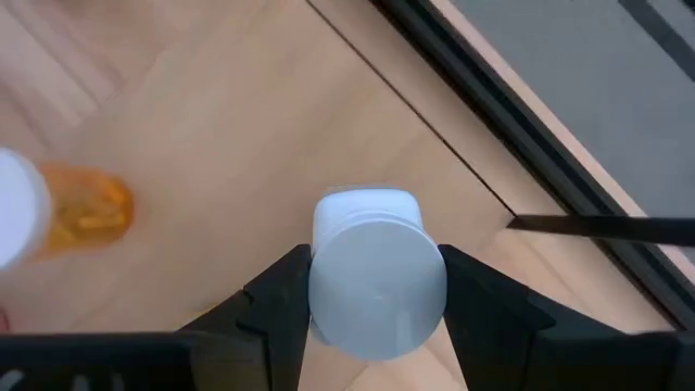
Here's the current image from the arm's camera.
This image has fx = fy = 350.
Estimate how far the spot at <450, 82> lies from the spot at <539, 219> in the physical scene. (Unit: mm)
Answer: The vector from the spot at <539, 219> to the spot at <450, 82> has a length of 112 millimeters.
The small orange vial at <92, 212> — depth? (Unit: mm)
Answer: By my estimate, the small orange vial at <92, 212> is 155 millimeters from the camera.
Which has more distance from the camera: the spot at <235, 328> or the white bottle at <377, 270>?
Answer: Looking at the white bottle at <377, 270> and the spot at <235, 328>, the one further back is the white bottle at <377, 270>.
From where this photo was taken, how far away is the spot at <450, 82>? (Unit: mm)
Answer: From the lens, the spot at <450, 82> is about 234 millimeters away.
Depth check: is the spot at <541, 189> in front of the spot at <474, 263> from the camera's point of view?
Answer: No.
